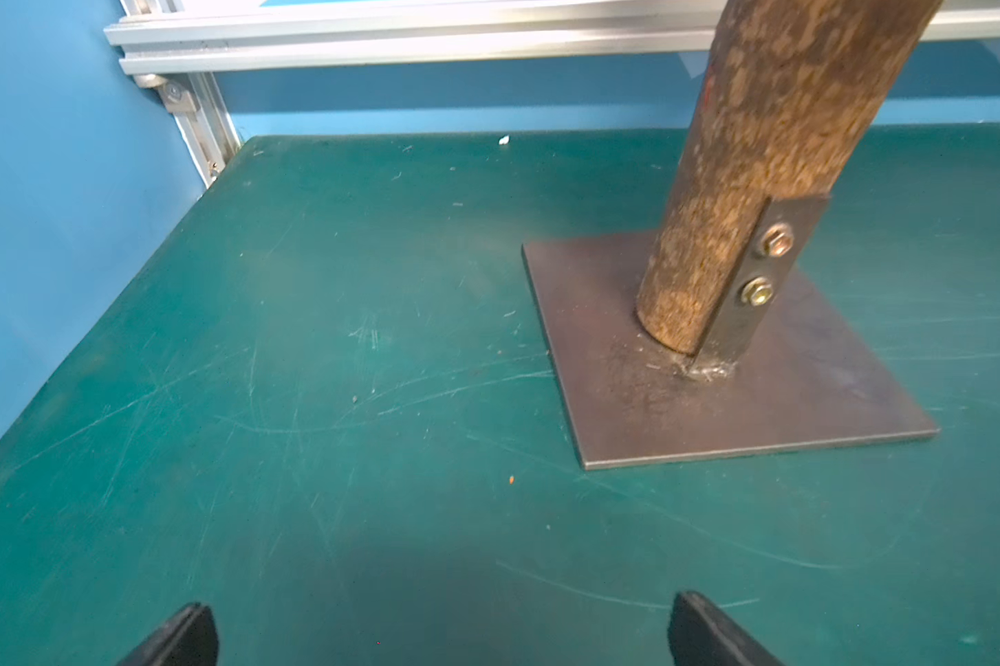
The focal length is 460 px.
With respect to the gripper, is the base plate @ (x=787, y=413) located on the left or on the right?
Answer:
right
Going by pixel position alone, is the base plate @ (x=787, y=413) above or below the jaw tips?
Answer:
above
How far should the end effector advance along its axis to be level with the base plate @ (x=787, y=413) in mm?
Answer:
94
